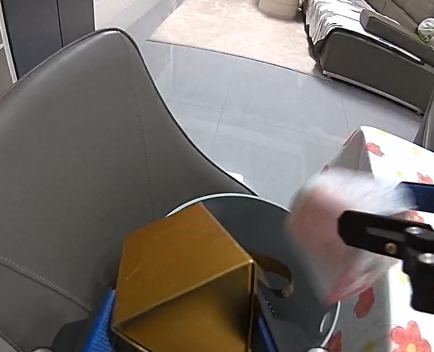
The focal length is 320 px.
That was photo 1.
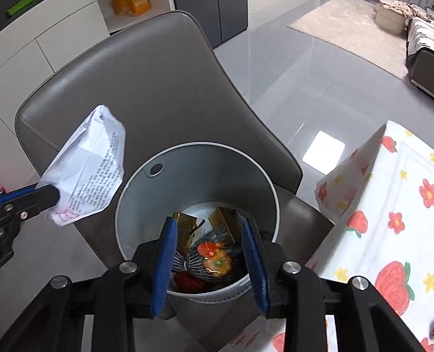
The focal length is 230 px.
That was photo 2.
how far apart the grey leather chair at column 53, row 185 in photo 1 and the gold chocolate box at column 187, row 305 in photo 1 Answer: 25.1 cm.
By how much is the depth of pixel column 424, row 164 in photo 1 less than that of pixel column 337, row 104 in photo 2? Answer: 86.4 cm.
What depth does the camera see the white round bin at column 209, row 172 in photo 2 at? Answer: 42.7 cm.
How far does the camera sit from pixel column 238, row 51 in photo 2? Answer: 174.4 cm.
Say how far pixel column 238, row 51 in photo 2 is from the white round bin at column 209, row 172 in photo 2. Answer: 168.5 cm.
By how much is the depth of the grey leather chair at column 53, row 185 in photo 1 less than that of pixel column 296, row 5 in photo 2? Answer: 201.9 cm.
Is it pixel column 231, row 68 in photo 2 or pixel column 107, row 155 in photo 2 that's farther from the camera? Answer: Pixel column 231, row 68 in photo 2.
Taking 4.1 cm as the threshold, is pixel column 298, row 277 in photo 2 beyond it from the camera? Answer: Yes.
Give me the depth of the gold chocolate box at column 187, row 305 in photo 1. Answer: 10.4 cm.
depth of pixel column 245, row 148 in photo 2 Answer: 53.7 cm.
